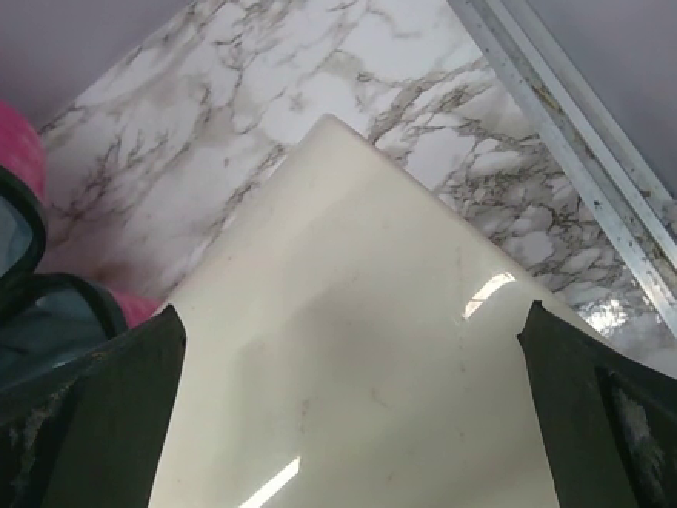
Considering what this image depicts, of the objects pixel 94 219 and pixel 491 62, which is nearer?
pixel 491 62

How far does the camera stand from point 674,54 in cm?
26.3

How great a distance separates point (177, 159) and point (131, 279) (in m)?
0.11

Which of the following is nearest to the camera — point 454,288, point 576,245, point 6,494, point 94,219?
point 6,494

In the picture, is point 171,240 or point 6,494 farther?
point 171,240

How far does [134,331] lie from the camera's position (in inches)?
5.25

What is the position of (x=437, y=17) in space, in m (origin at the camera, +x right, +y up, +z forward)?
(0.076, 0.180, 0.453)

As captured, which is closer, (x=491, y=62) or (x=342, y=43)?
(x=491, y=62)

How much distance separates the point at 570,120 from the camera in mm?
406

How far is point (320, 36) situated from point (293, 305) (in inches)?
14.52

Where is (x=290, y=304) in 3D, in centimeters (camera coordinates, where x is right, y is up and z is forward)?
(-1.5, -1.5, 18.5)

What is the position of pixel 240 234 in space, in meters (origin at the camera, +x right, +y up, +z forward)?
(-0.033, 0.007, 0.208)

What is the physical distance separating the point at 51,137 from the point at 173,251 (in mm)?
206

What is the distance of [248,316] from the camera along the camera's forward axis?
0.19 m

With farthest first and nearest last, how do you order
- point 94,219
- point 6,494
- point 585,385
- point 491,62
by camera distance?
point 94,219, point 491,62, point 585,385, point 6,494

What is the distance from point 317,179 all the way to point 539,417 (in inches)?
3.97

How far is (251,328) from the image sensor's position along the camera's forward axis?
0.19 m

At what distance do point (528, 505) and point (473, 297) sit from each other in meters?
0.05

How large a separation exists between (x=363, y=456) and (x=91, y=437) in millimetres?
78

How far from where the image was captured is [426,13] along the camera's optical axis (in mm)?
458

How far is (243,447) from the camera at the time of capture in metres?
0.18

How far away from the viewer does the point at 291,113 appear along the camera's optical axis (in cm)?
49.6

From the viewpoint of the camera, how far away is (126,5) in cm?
55.2
